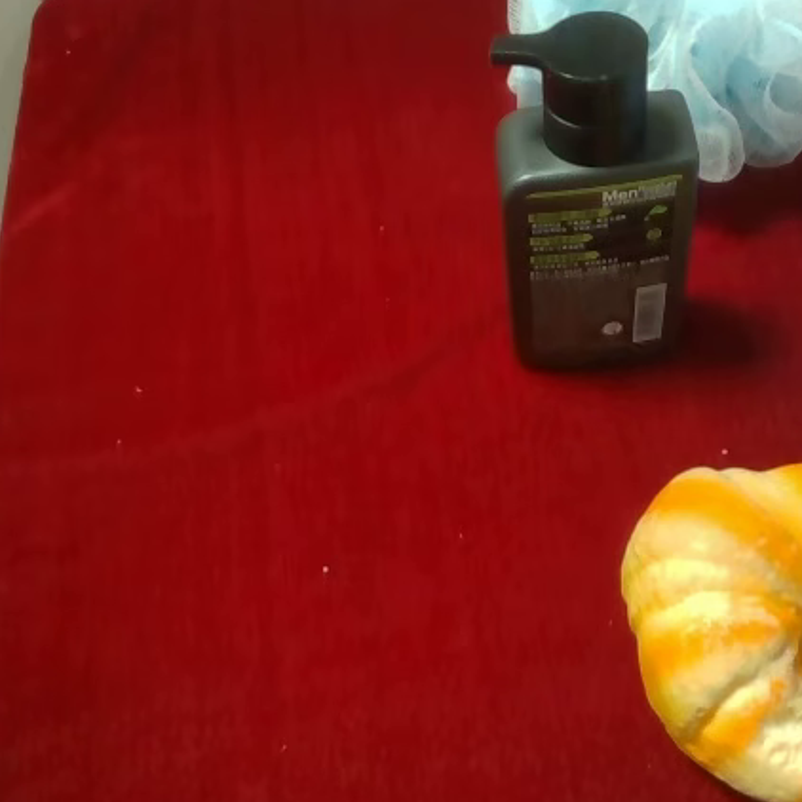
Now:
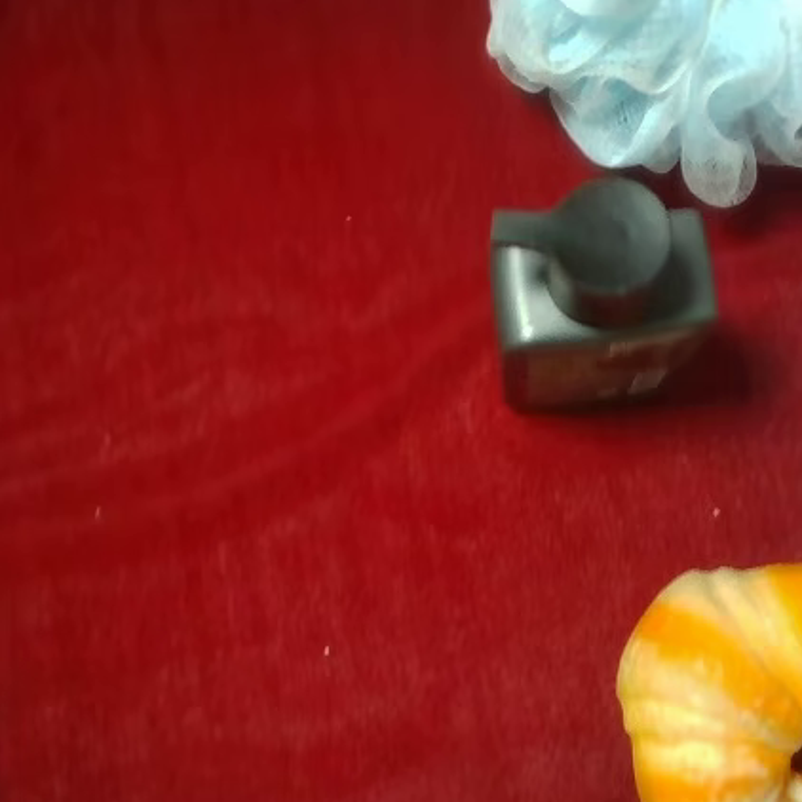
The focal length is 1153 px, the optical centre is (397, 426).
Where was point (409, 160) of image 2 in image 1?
[439, 193]
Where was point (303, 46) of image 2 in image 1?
[354, 121]
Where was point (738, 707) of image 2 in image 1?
[740, 545]
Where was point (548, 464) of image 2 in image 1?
[557, 414]
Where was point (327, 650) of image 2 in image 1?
[327, 572]
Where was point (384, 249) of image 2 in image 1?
[412, 254]
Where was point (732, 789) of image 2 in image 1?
[740, 636]
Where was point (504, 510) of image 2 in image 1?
[513, 451]
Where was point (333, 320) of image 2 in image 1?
[361, 305]
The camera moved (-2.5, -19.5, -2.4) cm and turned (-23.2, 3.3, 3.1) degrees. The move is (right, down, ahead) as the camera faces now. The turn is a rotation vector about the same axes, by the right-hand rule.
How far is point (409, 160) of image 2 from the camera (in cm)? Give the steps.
Match in image 1: (439, 193)
Lens distortion: small
With the camera's turn undone = (439, 193) rotated by (23.2, -3.3, -3.1) degrees = (344, -370)
Parallax in y = -370 - 160 = -530 px
Pixels from centre = -370 - 426 = -796 px
Depth = (focal length * move down - pixels from centre * move ahead) / parallax = (1153 * (-19.5) - (-796) * (-2.4)) / (-530) = (-22483.5 - 1910.4) / (-530) = -24393.9 / (-530) = 46.0 cm
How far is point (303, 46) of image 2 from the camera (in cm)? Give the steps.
Match in image 1: (354, 121)
Lens distortion: small
With the camera's turn undone = (354, 121) rotated by (23.2, -3.3, -3.1) degrees = (234, -473)
Parallax in y = -473 - 46 = -519 px
Pixels from centre = -473 - 426 = -899 px
Depth = (focal length * move down - pixels from centre * move ahead) / parallax = (1153 * (-19.5) - (-899) * (-2.4)) / (-519) = (-22483.5 - 2157.6) / (-519) = -24641.1 / (-519) = 47.5 cm
